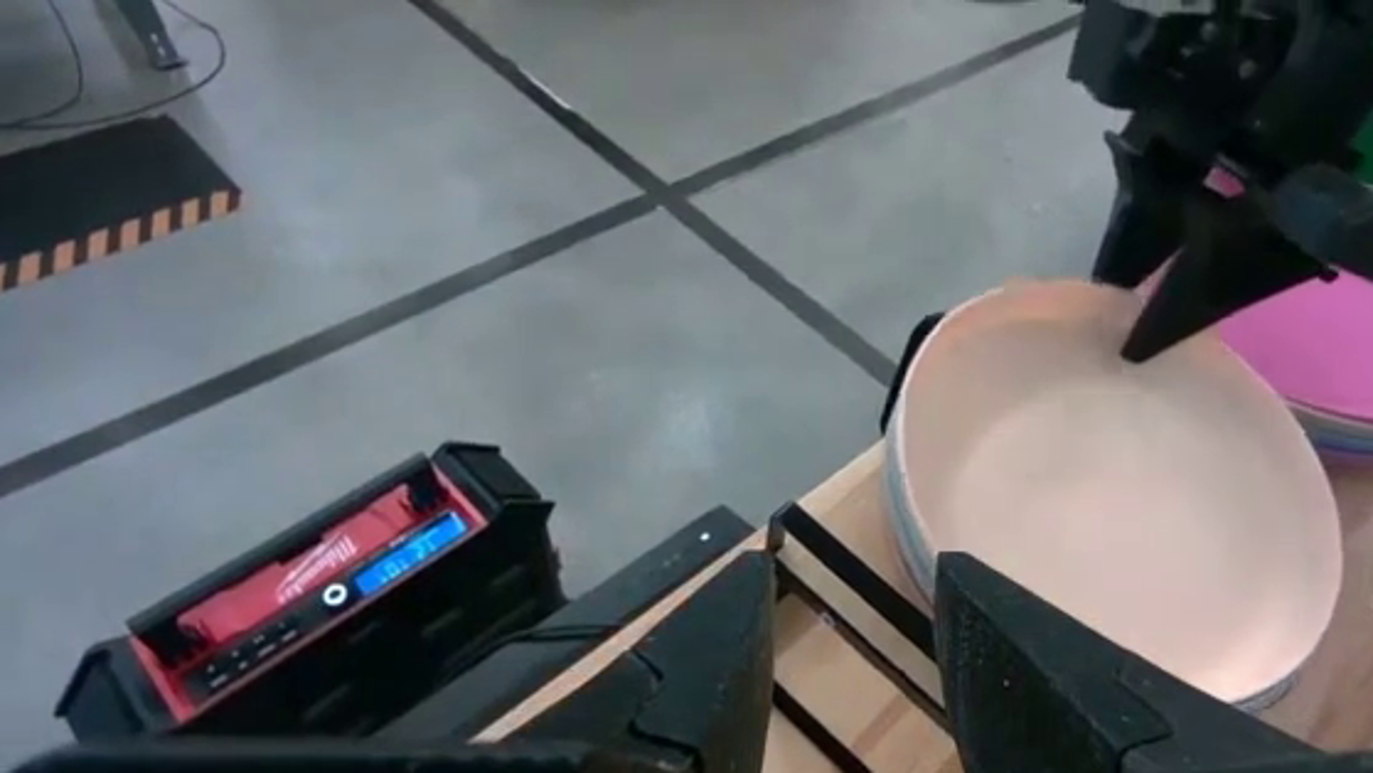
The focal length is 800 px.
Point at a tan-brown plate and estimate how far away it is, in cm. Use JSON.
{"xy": [1118, 476], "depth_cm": 33.2}
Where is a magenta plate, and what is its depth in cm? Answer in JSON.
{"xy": [1369, 355], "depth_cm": 39.4}
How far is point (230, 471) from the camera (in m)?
1.46
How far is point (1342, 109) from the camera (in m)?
0.27
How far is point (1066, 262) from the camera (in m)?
2.16
